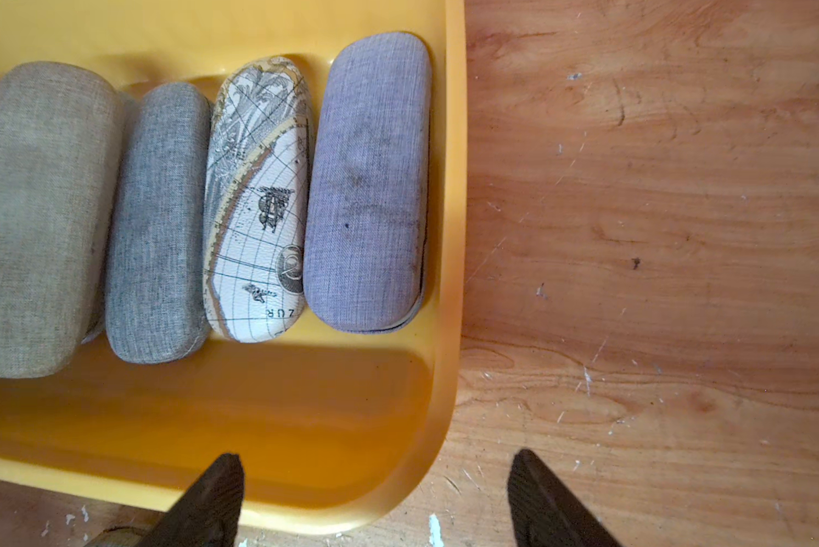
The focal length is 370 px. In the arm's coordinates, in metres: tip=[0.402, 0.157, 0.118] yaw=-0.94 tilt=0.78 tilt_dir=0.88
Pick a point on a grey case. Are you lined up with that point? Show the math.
Grey case: at (364, 238)
Going straight down, the gripper lands at: (402, 451)
Error right in the picture ≈ -0.022 m
Error up in the picture ≈ 0.082 m
Picture right, in the arm's axes = (cos(yaw), sin(yaw)) = (cos(-0.94), sin(-0.94)) = (0.590, -0.808)
Picture up, in the arm's axes = (-sin(yaw), cos(yaw)) = (0.808, 0.590)
Move = error right × picture right + error up × picture up = -0.022 × (0.590, -0.808) + 0.082 × (0.808, 0.590) = (0.053, 0.066) m
New position = tip + move = (0.402, 0.157) + (0.053, 0.066) = (0.455, 0.223) m
Length of the move = √(0.053² + 0.066²) = 0.085 m
Lined up (within 0.02 m)? 0.085 ≥ 0.02, so no
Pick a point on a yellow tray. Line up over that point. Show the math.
Yellow tray: at (331, 408)
Going straight down, the gripper lands at: (402, 451)
Error right in the picture ≈ -0.050 m
Error up in the picture ≈ 0.007 m
Picture right, in the arm's axes = (cos(yaw), sin(yaw)) = (cos(-0.94), sin(-0.94)) = (0.590, -0.808)
Picture up, in the arm's axes = (-sin(yaw), cos(yaw)) = (0.808, 0.590)
Move = error right × picture right + error up × picture up = -0.050 × (0.590, -0.808) + 0.007 × (0.808, 0.590) = (-0.024, 0.045) m
New position = tip + move = (0.402, 0.157) + (-0.024, 0.045) = (0.378, 0.202) m
Length of the move = √((-0.024)² + 0.045²) = 0.051 m
Lined up to begin with (within 0.02 m)? 0.051 ≥ 0.02, so no
